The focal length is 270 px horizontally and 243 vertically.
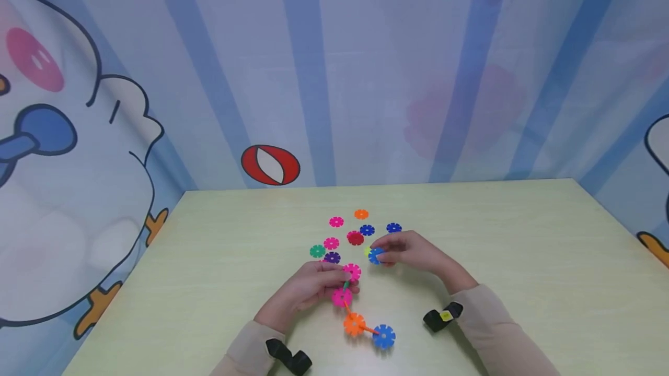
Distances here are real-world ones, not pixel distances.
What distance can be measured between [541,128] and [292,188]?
590 millimetres

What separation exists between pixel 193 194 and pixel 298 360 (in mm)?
516

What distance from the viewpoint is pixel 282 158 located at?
64.2 centimetres

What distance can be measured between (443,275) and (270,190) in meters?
0.463

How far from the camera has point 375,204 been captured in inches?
25.76

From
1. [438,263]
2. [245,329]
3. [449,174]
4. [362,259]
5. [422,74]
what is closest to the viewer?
[245,329]

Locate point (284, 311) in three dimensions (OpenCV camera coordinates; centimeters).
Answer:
(-7.5, 20.1, 39.7)

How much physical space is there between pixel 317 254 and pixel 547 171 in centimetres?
60.8

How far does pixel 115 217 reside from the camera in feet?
1.622

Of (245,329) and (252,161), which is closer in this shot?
(245,329)

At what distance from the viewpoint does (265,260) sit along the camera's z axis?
54.0cm

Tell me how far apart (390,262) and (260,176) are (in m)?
0.392

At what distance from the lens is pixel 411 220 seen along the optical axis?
60.7 centimetres

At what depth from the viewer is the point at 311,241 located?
1.873ft

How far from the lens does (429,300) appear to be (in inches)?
18.32

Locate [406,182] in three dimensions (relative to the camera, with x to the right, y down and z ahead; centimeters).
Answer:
(18.1, -1.6, 69.1)

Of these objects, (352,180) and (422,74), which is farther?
(352,180)

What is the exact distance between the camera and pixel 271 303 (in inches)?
15.60

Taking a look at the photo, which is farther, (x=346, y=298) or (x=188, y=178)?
(x=188, y=178)

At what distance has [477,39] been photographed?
447 mm

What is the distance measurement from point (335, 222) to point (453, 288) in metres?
0.285

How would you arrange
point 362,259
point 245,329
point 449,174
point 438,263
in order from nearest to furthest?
point 245,329, point 438,263, point 362,259, point 449,174

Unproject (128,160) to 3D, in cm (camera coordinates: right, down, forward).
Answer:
(-40.3, -6.1, 52.6)
